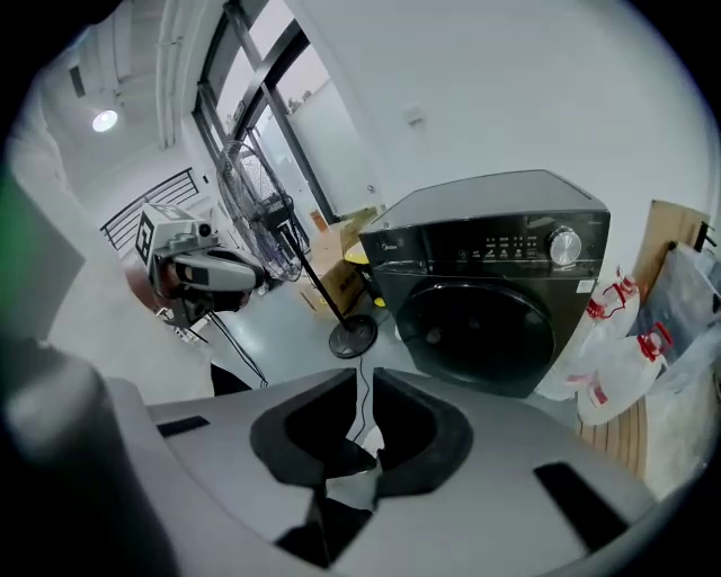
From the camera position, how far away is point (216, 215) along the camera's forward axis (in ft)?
11.014

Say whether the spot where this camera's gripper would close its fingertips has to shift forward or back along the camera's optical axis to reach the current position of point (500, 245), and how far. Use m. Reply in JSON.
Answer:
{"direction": "forward", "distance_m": 0.163}

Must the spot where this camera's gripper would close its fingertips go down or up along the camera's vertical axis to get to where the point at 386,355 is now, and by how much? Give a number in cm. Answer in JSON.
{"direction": "down", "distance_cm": 41.0}

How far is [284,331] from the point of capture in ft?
5.950

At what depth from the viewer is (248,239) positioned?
8.828 feet

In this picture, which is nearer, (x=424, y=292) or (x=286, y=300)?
(x=424, y=292)

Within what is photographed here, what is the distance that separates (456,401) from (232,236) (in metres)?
4.978

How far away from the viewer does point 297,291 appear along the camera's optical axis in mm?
1637

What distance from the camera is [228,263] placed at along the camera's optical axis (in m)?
0.150

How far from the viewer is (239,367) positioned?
1616mm

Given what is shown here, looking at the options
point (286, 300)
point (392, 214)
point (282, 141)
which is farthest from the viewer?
point (286, 300)

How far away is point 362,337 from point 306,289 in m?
0.636

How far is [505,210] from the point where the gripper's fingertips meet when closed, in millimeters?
351

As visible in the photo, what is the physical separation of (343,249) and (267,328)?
1.498m

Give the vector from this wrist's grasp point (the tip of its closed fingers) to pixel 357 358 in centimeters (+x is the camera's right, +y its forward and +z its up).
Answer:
(-3.8, 106.4, -46.3)

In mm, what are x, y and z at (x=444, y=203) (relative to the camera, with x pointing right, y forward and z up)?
(214, 403, 223)

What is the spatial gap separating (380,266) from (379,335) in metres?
0.856

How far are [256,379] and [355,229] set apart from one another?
1.744 metres

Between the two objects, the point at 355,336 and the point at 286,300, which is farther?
the point at 286,300

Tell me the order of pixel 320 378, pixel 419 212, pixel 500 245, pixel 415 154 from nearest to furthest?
pixel 320 378 → pixel 500 245 → pixel 419 212 → pixel 415 154

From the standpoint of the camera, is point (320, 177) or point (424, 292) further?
point (320, 177)

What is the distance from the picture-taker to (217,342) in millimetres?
2349

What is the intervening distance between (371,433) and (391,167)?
60.67 inches

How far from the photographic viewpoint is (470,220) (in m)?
0.280

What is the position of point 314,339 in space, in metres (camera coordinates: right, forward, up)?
(-0.454, 1.510, -0.488)

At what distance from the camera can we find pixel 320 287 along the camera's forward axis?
1090 mm

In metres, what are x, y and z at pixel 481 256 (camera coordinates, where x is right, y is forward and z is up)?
(0.241, 0.307, 0.063)
